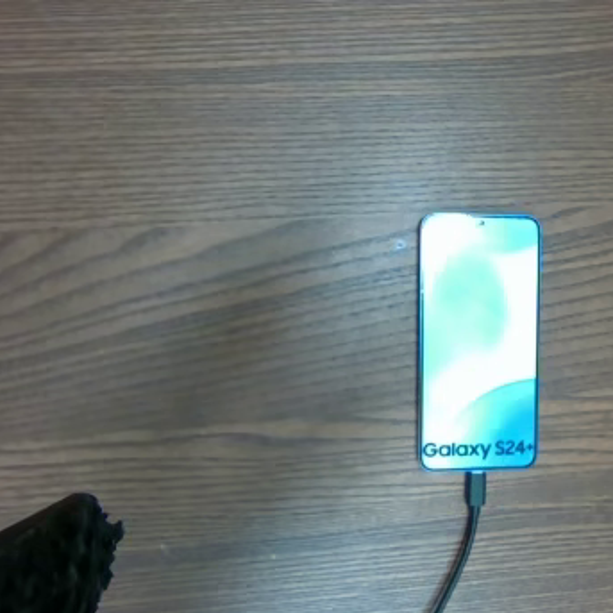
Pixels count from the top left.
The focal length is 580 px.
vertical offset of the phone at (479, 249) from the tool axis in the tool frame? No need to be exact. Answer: down: 4 cm
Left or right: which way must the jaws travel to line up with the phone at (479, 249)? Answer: right
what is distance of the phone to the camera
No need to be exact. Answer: 36 cm
